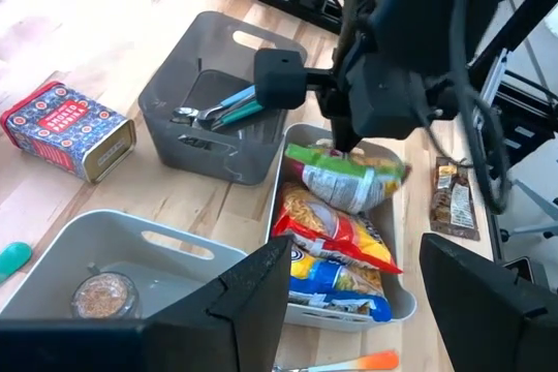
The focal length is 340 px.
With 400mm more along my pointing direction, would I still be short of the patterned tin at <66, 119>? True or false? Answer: False
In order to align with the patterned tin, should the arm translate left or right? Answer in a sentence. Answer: To line up with the patterned tin, the gripper must shift left.
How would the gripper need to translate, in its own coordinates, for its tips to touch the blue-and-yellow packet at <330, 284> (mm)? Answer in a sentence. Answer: To touch the blue-and-yellow packet at <330, 284>, the robot must shift its gripper 9mm to the left, 99mm down and 117mm forward.
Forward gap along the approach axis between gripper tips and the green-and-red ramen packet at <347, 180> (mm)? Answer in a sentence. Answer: The forward offset of the green-and-red ramen packet at <347, 180> from the gripper's fingertips along the gripper's axis is 191mm.
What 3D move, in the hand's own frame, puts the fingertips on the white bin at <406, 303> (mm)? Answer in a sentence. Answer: The hand-frame displacement from the fingertips to the white bin at <406, 303> is 61mm to the right, 144mm down and 151mm forward.
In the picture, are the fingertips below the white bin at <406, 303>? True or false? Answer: False.
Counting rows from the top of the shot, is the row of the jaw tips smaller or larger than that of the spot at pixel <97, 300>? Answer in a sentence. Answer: The row number is smaller for the jaw tips.
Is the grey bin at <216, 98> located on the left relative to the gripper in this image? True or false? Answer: True
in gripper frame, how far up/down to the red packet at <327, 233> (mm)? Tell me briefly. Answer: Move the gripper 72mm down.
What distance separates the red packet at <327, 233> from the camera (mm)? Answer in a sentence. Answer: The red packet at <327, 233> appears at a camera distance of 275mm.
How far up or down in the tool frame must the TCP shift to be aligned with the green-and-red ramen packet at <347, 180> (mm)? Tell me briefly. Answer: Move the gripper 40mm down.
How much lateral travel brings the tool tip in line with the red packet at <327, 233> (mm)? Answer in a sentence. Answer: The left/right gap between the gripper fingers and the red packet at <327, 233> measures 11mm to the left.
